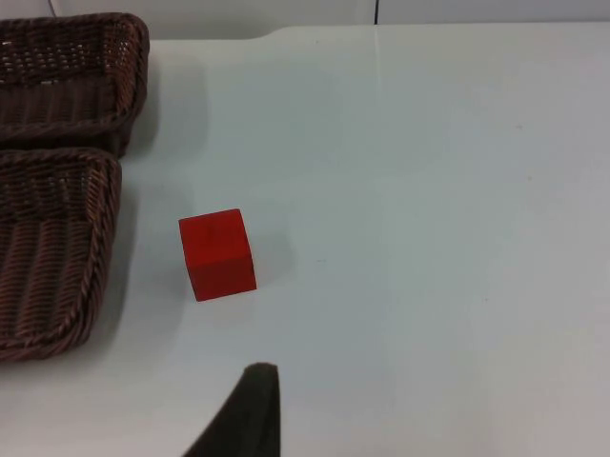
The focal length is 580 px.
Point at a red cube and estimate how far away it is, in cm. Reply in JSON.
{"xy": [214, 240], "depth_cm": 44.1}
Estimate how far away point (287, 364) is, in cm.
42.6
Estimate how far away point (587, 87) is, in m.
0.63
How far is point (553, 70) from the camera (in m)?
0.65
